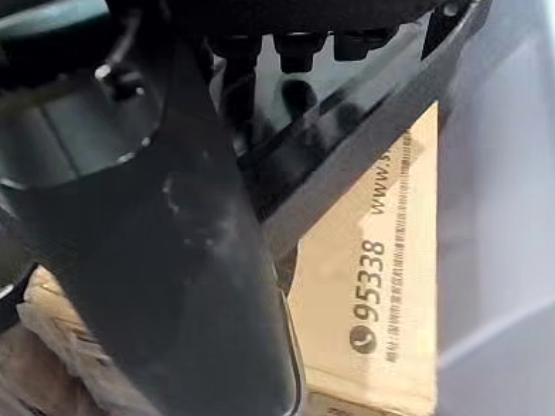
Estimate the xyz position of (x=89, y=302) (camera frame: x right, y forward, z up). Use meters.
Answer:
(-0.030, 0.067, -0.015)

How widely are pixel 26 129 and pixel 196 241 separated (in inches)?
1.08

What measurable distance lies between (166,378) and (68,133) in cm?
5.0

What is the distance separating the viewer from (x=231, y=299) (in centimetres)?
7.3

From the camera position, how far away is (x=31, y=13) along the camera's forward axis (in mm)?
46

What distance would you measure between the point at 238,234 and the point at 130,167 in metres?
0.02

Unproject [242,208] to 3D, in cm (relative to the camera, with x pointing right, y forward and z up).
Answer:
(-0.6, 6.9, 0.0)

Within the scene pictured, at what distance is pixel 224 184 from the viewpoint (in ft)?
0.21

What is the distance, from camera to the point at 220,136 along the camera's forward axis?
64mm

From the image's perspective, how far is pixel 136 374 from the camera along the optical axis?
0.265 feet

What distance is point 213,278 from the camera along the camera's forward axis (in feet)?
0.23

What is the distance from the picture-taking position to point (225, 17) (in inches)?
2.32

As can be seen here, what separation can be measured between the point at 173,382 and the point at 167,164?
0.04 metres

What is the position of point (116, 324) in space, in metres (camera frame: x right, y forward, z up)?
(-0.026, 0.070, -0.019)

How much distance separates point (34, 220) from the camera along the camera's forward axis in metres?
0.06

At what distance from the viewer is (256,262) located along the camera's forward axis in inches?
2.94
